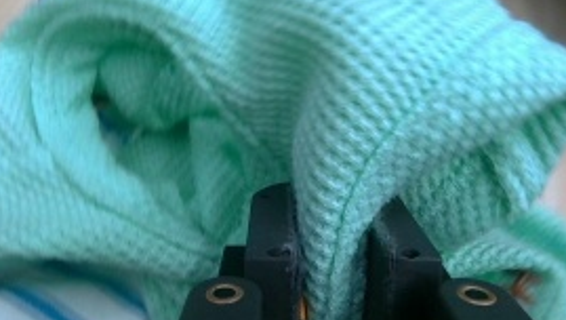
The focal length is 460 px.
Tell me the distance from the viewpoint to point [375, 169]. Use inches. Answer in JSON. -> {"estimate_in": 3.4}
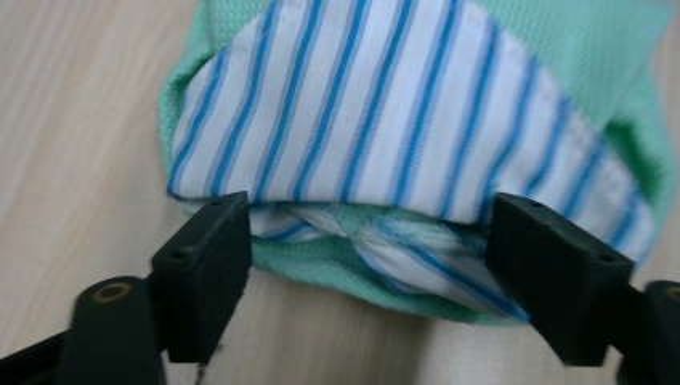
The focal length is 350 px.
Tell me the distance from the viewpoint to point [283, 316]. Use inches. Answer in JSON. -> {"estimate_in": 4.7}
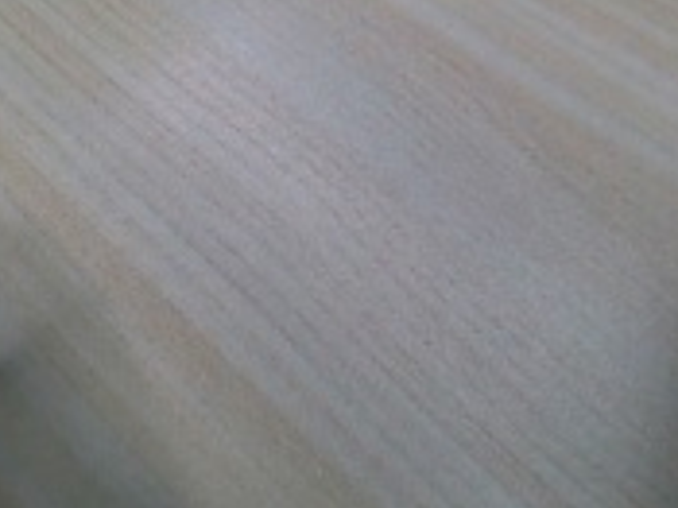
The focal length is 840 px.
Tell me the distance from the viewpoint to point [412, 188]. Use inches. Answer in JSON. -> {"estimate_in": 4.3}
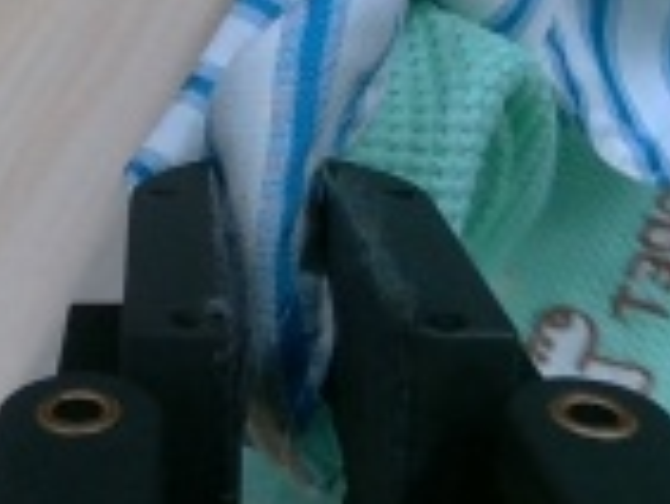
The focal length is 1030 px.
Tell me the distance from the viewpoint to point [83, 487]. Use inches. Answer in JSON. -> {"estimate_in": 2.5}
